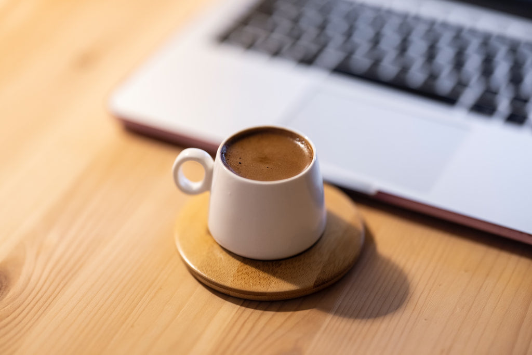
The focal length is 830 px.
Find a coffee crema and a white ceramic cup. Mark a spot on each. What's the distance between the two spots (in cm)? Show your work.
Coffee crema: pixel (266, 154), depth ≈ 46.9 cm
White ceramic cup: pixel (258, 206), depth ≈ 44.7 cm
Gap in the image plane ≈ 2.9 cm
Depth gap = 46.9 - 44.7 = 2.2 cm
Total distance = sqrt(gap in the image plane^2 + depth gap^2) = sqrt(2.9^2 + 2.2^2) = 3.6 cm
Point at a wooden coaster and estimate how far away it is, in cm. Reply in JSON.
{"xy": [272, 271], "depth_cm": 46.8}
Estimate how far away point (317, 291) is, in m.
0.470
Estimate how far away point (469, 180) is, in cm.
51.2
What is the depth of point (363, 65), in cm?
59.5
